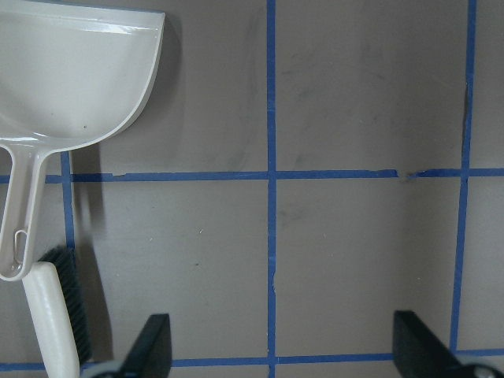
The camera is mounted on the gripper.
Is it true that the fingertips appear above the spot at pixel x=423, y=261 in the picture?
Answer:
no
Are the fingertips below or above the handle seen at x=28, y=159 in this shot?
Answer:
below
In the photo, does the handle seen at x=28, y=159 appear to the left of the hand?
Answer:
yes
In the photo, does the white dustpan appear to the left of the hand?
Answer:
yes
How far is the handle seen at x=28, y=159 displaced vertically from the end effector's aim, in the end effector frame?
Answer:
up: 2.7 inches
